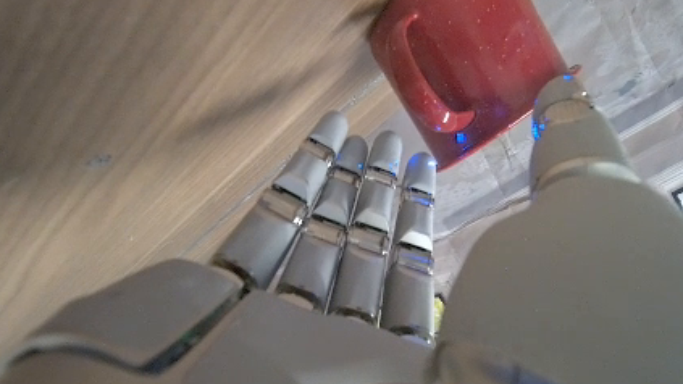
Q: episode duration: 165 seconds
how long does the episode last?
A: 165 seconds
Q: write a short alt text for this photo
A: a grey robot hand reaches toward a mug beside a wooden surface.
Q: Determine whether the spot at pixel column 349, row 33 is located at a distance greater than 0.08m from the camera. Reply YES or NO.
A: YES
Q: Distance from camera: which is greater, the cup near column 467, row 44 or the spot at pixel column 26, row 26?
A: the cup near column 467, row 44
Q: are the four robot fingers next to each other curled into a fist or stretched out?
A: stretched out
Q: Find the depth of the spot at pixel column 572, row 47.
A: 0.457m
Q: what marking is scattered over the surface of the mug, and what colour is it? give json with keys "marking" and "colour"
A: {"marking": "small speckles", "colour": "white"}
